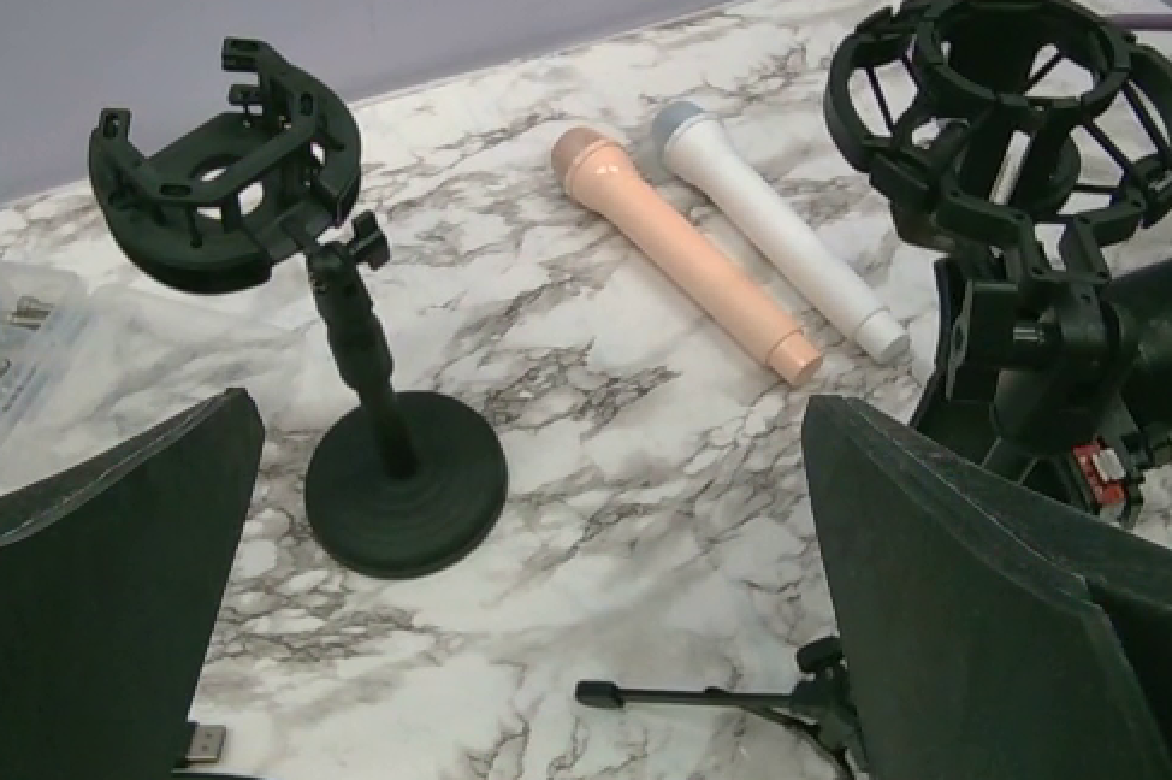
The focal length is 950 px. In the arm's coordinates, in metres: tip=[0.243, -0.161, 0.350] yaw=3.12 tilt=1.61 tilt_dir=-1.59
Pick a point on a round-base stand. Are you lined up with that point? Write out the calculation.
Round-base stand: pixel (391, 526)
Where the gripper would land if lowered straight down: below the picture
Error right in the picture ~ -0.094 m
Error up in the picture ~ 0.153 m
Picture right, in the arm's axes = (cos(yaw), sin(yaw)) = (cos(3.12), sin(3.12)) = (-1.000, 0.022)
Picture up, in the arm's axes = (-sin(yaw), cos(yaw)) = (-0.022, -1.000)
Move = error right * picture right + error up * picture up = -0.094 * (-1.000, 0.022) + 0.153 * (-0.022, -1.000) = (0.091, -0.155) m
Target = tip + move = (0.243, -0.161) + (0.091, -0.155) = (0.334, -0.316) m
Length of the move = sqrt(0.091**2 + (-0.155)**2) = 0.180 m
Lined up (within 0.02 m)? 0.180 >= 0.02, so no
